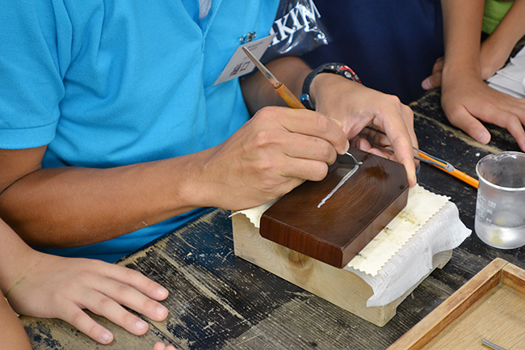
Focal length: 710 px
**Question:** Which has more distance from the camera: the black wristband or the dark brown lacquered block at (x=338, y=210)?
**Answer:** black wristband

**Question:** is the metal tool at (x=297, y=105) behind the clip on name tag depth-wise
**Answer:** no

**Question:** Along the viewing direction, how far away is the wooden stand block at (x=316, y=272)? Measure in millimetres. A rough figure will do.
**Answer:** 560

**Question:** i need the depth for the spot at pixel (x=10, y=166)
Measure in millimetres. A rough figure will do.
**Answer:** 610

